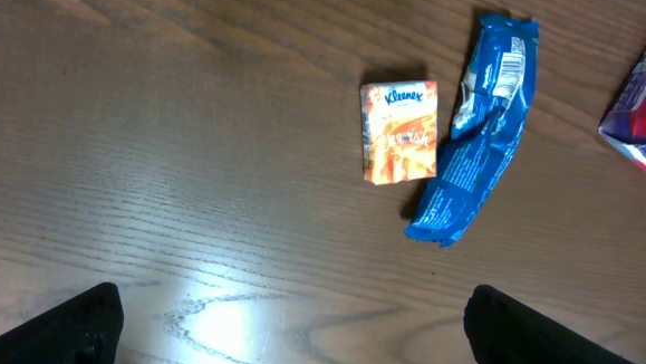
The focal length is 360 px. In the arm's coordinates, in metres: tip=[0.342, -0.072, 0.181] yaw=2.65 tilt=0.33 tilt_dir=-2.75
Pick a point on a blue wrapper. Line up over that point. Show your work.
Blue wrapper: pixel (501, 75)
Going straight down, the gripper lands at: (236, 171)
Gap right in the picture ~ 0.197 m
Gap up in the picture ~ 0.075 m
Picture right, in the arm's axes = (cos(yaw), sin(yaw)) = (cos(2.65), sin(2.65)) = (-0.882, 0.472)
Picture up, in the arm's axes = (-sin(yaw), cos(yaw)) = (-0.472, -0.882)
Move = gap right * picture right + gap up * picture up = 0.197 * (-0.882, 0.472) + 0.075 * (-0.472, -0.882) = (-0.209, 0.027) m
Target = tip + move = (0.342, -0.072) + (-0.209, 0.027) = (0.133, -0.045) m
Distance to move = sqrt((-0.209)**2 + 0.027**2) = 0.211 m
Already lined up (within 0.02 m)? 0.211 >= 0.02, so no
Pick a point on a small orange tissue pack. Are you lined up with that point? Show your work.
Small orange tissue pack: pixel (398, 104)
Going straight down, the gripper lands at: (236, 171)
Gap right in the picture ~ 0.115 m
Gap up in the picture ~ 0.052 m
Picture right, in the arm's axes = (cos(yaw), sin(yaw)) = (cos(2.65), sin(2.65)) = (-0.882, 0.472)
Picture up, in the arm's axes = (-sin(yaw), cos(yaw)) = (-0.472, -0.882)
Move = gap right * picture right + gap up * picture up = 0.115 * (-0.882, 0.472) + 0.052 * (-0.472, -0.882) = (-0.126, 0.008) m
Target = tip + move = (0.342, -0.072) + (-0.126, 0.008) = (0.216, -0.064) m
Distance to move = sqrt((-0.126)**2 + 0.008**2) = 0.126 m
Lined up (within 0.02 m)? 0.126 >= 0.02, so no
